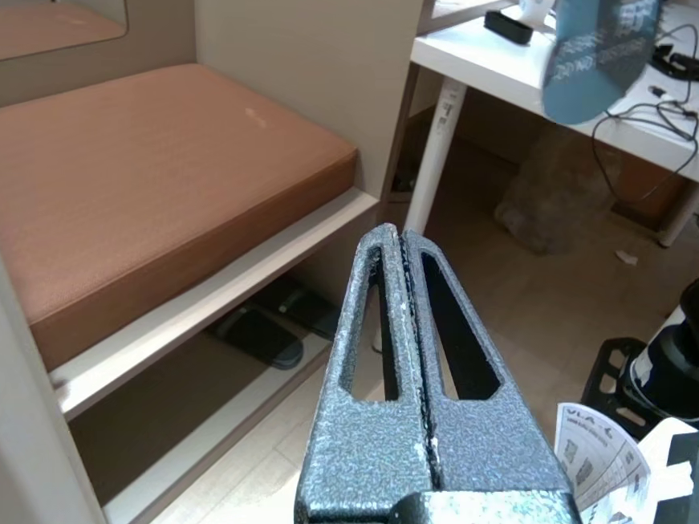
The range from the camera to point (561, 306) is 58.9 in.
The scene depth at point (126, 276) is 24.7 in.
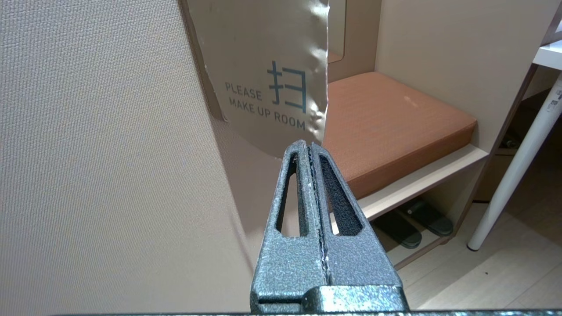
The range from the camera to point (426, 19) is 32.4 in.
The scene depth at point (55, 283) is 10.2 in.
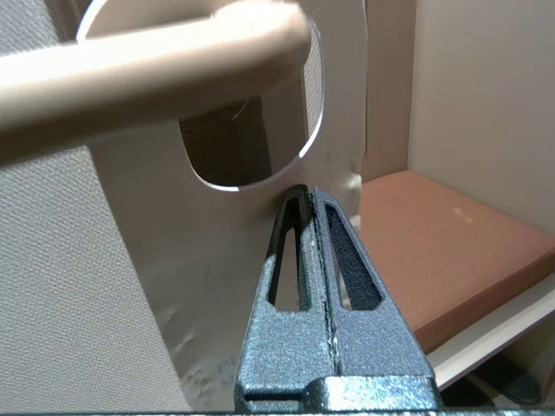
The range from the camera to point (496, 343) is 26.4 in.
The scene depth at point (487, 25) is 29.2 in.
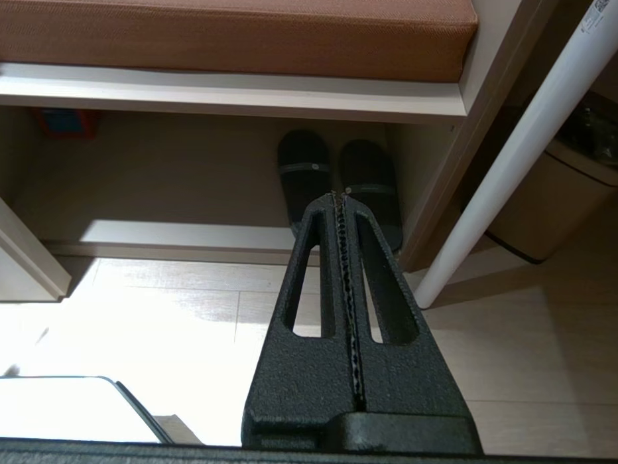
The range from the camera to point (135, 84) is 20.9 in.
The scene depth at point (67, 353) is 30.1 in.
